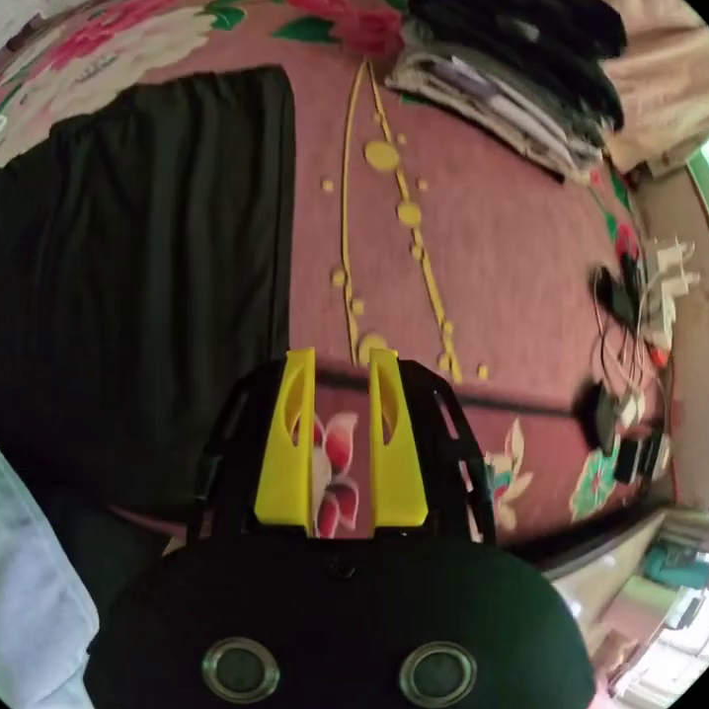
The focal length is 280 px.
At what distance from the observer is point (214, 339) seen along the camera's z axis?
0.28 metres

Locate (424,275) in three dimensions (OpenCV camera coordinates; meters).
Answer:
(0.091, -0.102, 0.346)

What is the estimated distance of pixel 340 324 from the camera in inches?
12.62

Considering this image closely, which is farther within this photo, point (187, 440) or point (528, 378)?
point (528, 378)

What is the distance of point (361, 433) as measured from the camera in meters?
0.32

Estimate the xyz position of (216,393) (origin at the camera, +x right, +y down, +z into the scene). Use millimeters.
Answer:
(-154, 44, 285)

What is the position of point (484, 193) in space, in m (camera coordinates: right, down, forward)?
(0.216, -0.262, 0.381)

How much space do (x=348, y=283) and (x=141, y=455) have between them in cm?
33.2

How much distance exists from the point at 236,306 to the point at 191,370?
0.09 meters

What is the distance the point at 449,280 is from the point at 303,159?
0.864 feet

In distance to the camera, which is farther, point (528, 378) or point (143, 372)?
point (528, 378)

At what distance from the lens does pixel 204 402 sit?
0.28 m

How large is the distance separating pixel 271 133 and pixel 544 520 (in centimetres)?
78.8

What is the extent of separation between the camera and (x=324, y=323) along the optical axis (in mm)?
317

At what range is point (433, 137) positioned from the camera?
37.2cm

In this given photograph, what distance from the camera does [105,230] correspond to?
0.25m

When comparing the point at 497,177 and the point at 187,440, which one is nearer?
the point at 187,440

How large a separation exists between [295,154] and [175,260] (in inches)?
8.60

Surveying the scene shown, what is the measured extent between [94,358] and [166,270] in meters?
0.14

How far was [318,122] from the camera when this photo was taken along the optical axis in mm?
332

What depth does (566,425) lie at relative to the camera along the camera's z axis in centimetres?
39.7
